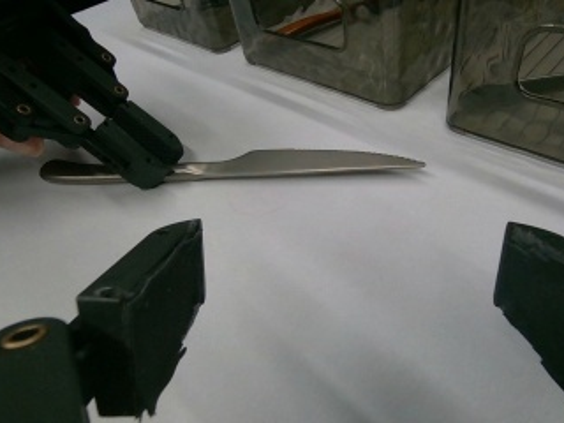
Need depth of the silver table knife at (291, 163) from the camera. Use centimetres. Approximately 20.5 centimetres
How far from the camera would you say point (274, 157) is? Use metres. Approximately 0.211 metres
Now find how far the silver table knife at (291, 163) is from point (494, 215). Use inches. Approximately 4.0 inches
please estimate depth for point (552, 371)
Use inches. Approximately 2.8 inches
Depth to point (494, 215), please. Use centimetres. Approximately 15.8 centimetres
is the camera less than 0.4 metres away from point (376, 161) Yes
